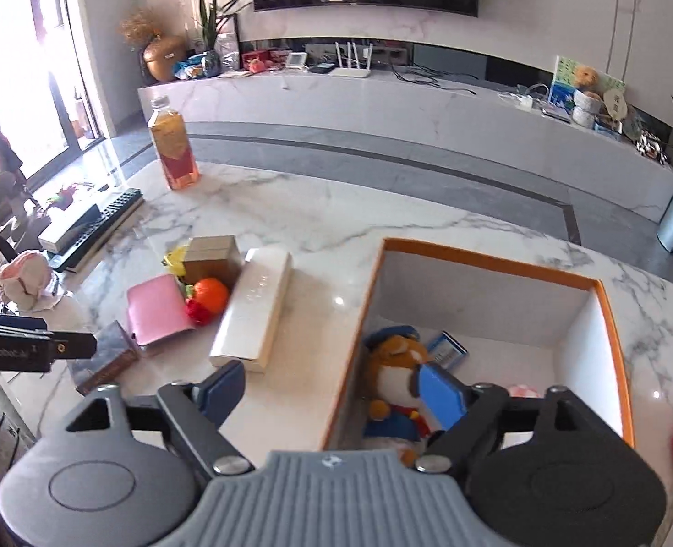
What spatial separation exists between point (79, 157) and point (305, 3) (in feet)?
6.351

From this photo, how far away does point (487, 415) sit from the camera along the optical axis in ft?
0.242

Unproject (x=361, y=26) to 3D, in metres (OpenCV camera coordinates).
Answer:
(0.134, -1.296, 1.463)

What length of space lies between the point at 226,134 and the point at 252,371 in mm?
1799

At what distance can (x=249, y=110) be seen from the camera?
5.944 ft

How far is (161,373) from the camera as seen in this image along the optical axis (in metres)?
0.326

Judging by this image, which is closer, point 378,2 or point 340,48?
point 378,2

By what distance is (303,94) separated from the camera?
162.5 cm

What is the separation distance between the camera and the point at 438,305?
0.326m

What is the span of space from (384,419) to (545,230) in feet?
3.882

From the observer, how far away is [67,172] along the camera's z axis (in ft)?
5.899

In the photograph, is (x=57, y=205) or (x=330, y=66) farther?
(x=330, y=66)

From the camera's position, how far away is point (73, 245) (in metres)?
0.449

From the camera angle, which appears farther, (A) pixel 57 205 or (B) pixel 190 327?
(A) pixel 57 205

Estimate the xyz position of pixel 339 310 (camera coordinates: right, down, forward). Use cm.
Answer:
(0.4, 4.1, 38.2)

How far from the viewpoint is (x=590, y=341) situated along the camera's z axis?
24.4 cm

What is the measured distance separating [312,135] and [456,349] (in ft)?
5.201

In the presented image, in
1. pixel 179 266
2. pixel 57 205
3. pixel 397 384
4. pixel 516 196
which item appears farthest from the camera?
pixel 516 196

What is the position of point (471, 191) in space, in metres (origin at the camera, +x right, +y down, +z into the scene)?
(0.542, -0.331, 1.284)

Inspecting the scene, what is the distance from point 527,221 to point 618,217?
60.5 cm

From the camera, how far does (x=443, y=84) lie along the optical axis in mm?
1424

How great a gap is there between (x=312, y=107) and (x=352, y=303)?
1570mm

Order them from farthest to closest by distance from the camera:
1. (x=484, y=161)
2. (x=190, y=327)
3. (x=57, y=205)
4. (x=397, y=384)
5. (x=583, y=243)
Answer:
(x=484, y=161) > (x=583, y=243) > (x=57, y=205) > (x=190, y=327) > (x=397, y=384)
